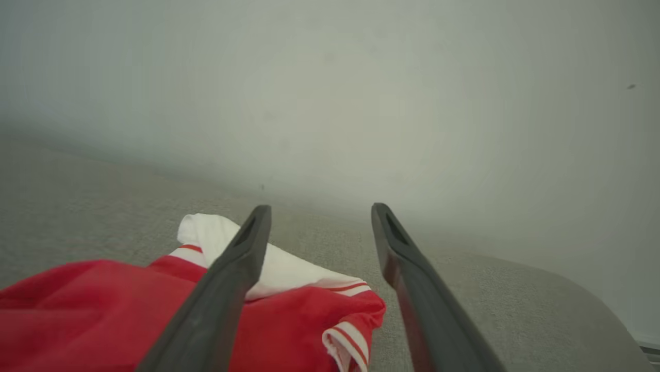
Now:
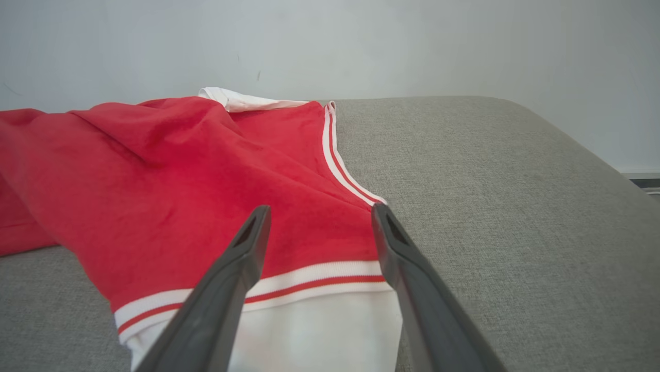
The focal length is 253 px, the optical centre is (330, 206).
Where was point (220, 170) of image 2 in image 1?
out of view
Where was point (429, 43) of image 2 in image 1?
[481, 200]
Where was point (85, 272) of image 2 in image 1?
out of view
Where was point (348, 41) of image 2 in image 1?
[384, 163]
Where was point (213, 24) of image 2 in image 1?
[202, 71]
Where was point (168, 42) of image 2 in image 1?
[125, 67]
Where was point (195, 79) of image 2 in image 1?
[151, 128]
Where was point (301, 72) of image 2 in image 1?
[308, 174]
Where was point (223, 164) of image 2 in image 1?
out of view
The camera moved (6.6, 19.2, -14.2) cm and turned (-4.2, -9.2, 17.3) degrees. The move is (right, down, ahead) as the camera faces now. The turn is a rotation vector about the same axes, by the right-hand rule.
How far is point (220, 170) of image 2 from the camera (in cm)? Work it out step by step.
In image 1: out of view, so can't triangulate
Depth by eye ~ 19.6 cm
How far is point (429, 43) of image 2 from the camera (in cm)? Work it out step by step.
In image 1: (481, 200)
Lens distortion: small
Corrected for the turn = (481, 200) rotated by (4.2, 9.2, -17.3) degrees = (531, 122)
Disparity in x = 531 - 429 = 102 px
Pixels from centre = 531 - 330 = 201 px
Depth = (focal length * move right - pixels from centre * move ahead) / disparity = (253 * 6.6 - 201 * (-14.2)) / 102 = (1669.8 - (-2854.2)) / 102 = 4524 / 102 = 44.4 cm
